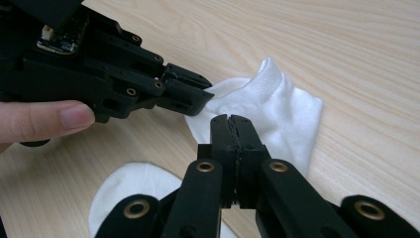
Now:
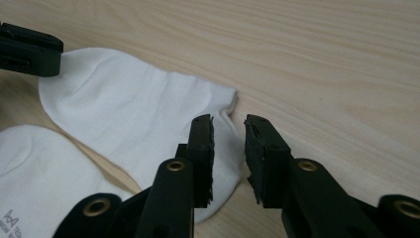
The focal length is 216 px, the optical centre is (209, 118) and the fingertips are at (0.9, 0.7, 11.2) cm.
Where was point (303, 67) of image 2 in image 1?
out of view
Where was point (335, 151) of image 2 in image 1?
out of view
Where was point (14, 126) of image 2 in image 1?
[134, 163]
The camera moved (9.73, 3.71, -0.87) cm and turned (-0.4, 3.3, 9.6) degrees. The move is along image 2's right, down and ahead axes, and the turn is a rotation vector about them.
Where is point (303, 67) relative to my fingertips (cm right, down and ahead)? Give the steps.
Match in image 1: out of view, so can't triangulate
Estimated depth ~ 15.3 cm
Right of the camera = (x - centre x) * depth / focal length = (303 - 209) * 15.3 / 216 = 6.7 cm
Down from the camera = (y - centre y) * depth / focal length = (67 - 118) * 15.3 / 216 = -3.6 cm
Offset = (right, down, depth) - fingertips = (6.7, -3.6, 15.3) - (0.9, 0.7, 11.2) = (5.8, -4.3, 4.1) cm
Between the fingers? no
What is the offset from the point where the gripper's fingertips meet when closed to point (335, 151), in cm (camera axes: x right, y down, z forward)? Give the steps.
Match in image 1: out of view, so can't triangulate
Estimated depth ~ 12.3 cm
Right of the camera = (x - centre x) * depth / focal length = (335 - 209) * 12.3 / 216 = 7.2 cm
Down from the camera = (y - centre y) * depth / focal length = (151 - 118) * 12.3 / 216 = 1.9 cm
Offset = (right, down, depth) - fingertips = (7.2, 1.9, 12.3) - (0.9, 0.7, 11.2) = (6.3, 1.2, 1.1) cm
Between the fingers? no
